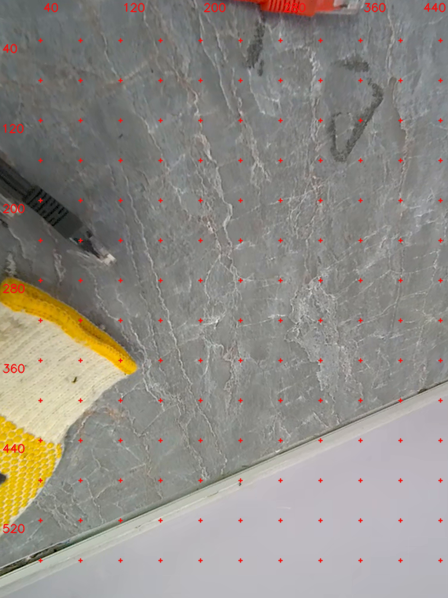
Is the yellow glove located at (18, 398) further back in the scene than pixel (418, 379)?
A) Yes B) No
B

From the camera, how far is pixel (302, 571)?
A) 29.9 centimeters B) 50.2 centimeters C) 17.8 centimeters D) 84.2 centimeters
A

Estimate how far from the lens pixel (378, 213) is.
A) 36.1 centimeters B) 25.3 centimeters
B

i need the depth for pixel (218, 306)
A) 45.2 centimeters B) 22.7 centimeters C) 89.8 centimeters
B

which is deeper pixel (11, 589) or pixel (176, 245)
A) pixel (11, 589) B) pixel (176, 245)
A

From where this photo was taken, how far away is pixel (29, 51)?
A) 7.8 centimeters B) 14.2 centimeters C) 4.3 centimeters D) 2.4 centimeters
B

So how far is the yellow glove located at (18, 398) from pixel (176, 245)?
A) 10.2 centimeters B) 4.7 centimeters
A

